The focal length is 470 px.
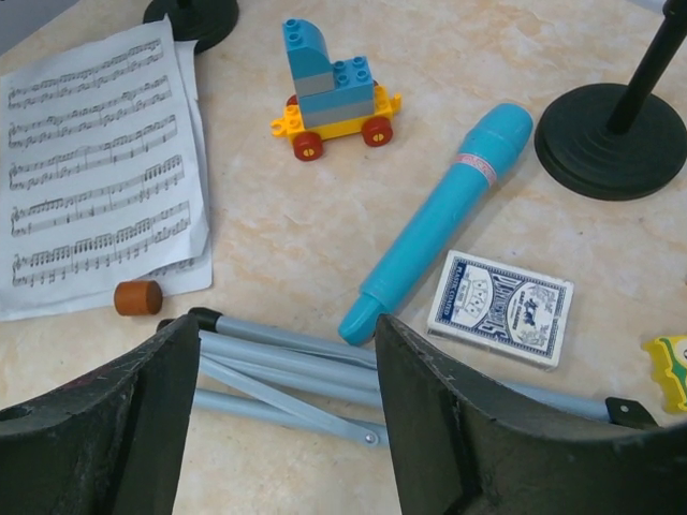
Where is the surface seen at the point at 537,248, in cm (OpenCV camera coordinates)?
(15.2, -0.7, 38.1)

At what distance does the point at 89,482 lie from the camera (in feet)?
0.21

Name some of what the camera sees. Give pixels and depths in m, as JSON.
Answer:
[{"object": "folded tripod legs", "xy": [296, 369], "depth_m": 0.304}, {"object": "blue microphone", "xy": [440, 220], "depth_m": 0.362}, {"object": "card deck", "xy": [500, 305], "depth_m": 0.345}]

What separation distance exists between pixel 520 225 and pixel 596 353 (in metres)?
0.11

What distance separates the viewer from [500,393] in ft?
0.29

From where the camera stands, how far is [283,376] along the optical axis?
30.9cm

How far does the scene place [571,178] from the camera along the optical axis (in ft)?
1.29

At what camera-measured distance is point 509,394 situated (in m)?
0.09

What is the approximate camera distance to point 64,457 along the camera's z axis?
58 mm

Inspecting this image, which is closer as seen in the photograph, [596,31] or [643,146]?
[643,146]

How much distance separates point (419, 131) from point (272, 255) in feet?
0.59

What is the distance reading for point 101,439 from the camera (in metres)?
0.07

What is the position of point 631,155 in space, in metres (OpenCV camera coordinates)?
(0.227, -0.081, 0.389)

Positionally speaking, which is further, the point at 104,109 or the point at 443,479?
the point at 104,109

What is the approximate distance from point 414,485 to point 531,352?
0.25 metres

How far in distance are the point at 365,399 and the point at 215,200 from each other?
9.11 inches

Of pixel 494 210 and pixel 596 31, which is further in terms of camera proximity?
pixel 596 31

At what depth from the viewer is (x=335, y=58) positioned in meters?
0.49
